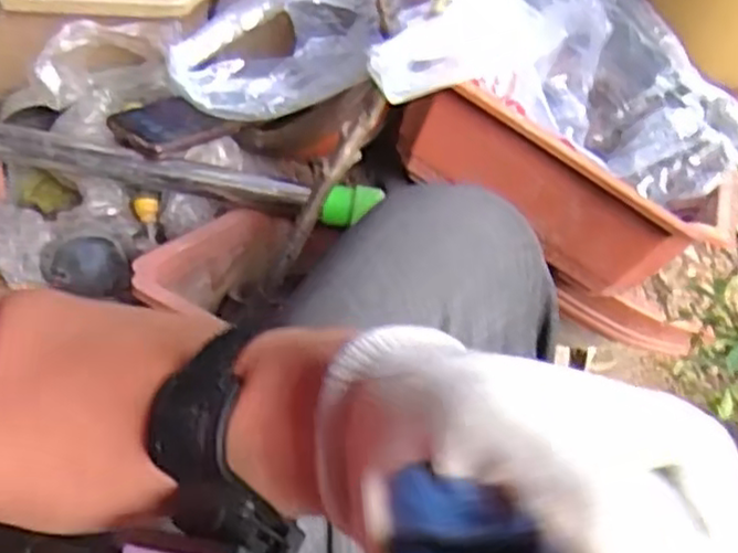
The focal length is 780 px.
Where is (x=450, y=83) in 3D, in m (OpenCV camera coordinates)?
(0.053, -0.125, 0.497)

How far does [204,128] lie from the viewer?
64.6 centimetres

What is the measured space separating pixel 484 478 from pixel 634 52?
0.541 m

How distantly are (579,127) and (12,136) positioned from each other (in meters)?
0.444

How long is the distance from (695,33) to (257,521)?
22.39 inches

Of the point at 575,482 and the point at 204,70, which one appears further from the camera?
the point at 204,70

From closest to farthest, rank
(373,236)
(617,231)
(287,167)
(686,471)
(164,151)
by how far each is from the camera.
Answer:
(686,471)
(373,236)
(617,231)
(164,151)
(287,167)

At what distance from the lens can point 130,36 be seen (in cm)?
63.2

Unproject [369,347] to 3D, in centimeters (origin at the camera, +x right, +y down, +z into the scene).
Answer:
(0.1, 2.0, 22.0)

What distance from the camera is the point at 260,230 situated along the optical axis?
64.5 centimetres

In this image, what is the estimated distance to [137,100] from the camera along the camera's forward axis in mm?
687

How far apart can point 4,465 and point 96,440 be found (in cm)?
5.9

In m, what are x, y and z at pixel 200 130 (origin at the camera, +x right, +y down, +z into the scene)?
(-0.133, -0.117, 0.634)

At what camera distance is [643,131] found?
0.602m

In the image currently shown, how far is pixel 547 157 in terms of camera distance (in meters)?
0.543

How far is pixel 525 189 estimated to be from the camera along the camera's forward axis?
0.567 meters

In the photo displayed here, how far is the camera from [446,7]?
1.586 feet

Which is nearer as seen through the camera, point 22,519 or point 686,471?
point 686,471

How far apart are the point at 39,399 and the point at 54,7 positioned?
17.09 inches

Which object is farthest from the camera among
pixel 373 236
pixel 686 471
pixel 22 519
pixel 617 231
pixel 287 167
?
pixel 287 167

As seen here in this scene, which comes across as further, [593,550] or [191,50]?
[191,50]

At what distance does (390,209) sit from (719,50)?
1.243ft

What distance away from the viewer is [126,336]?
1.010ft
